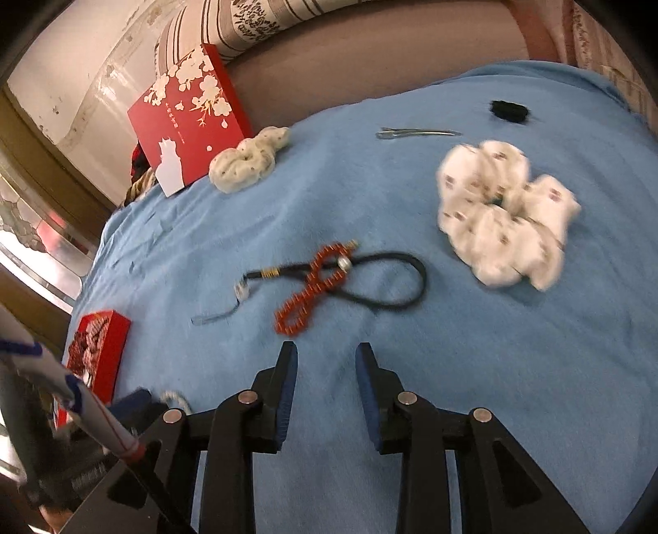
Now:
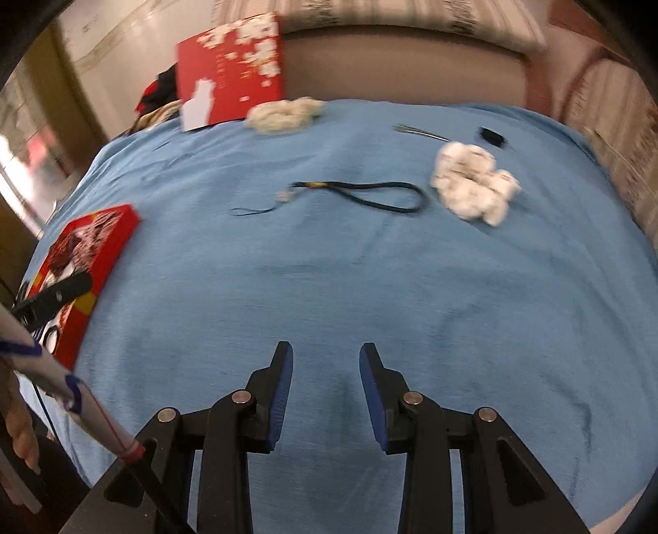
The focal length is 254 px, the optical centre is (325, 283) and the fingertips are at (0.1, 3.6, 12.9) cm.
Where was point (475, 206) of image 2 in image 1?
[511, 266]
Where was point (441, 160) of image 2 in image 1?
[447, 187]
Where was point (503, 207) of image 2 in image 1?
[557, 256]
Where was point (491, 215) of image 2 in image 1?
[538, 273]
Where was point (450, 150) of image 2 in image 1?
[458, 165]
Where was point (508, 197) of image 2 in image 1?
[562, 236]
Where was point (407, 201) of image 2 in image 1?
[402, 286]
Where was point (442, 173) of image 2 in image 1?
[452, 209]
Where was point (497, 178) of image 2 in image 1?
[541, 198]
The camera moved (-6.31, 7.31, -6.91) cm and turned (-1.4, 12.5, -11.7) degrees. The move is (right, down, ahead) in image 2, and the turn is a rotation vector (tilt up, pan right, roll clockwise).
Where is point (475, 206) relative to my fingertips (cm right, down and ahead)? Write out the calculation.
Same point in image 1: (511, 266)
Lens distortion: too large to triangulate
Estimated depth ≈ 18.8 cm
Right of the camera ≈ 13.2 cm
Down from the camera ≈ -6.8 cm
Offset = (right, down, depth) − fingertips = (13.2, -6.8, 18.8) − (0.1, 3.6, 12.9) = (13.1, -10.4, 5.9) cm
Is that point where the fingertips would close? no
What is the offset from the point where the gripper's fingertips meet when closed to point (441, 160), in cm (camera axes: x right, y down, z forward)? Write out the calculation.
Same point in image 1: (447, 187)
Lens distortion: too large to triangulate
Estimated depth ≈ 20.6 cm
Right of the camera ≈ 11.2 cm
Down from the camera ≈ -11.9 cm
Offset = (right, down, depth) − fingertips = (11.2, -11.9, 20.6) − (0.1, 3.6, 12.9) = (11.1, -15.5, 7.7) cm
Is that point where the fingertips would close? no
